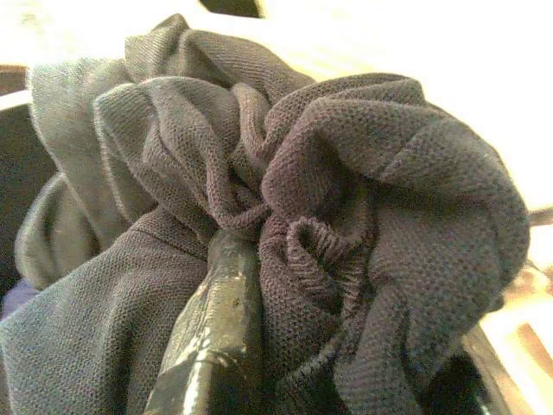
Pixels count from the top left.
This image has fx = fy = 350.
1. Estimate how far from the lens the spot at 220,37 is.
The depth is 10.0 cm.
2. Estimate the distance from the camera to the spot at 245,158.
Depth: 7.8 cm.
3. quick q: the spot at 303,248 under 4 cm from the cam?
Nope.
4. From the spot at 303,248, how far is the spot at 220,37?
About 7.0 cm apart.
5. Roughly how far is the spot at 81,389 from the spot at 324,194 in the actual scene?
About 6.0 cm, straight-line.
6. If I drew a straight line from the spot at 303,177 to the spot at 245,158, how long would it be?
I get 2.0 cm.
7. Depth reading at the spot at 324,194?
Around 6.6 cm.
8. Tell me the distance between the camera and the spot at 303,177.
Around 6.3 cm.
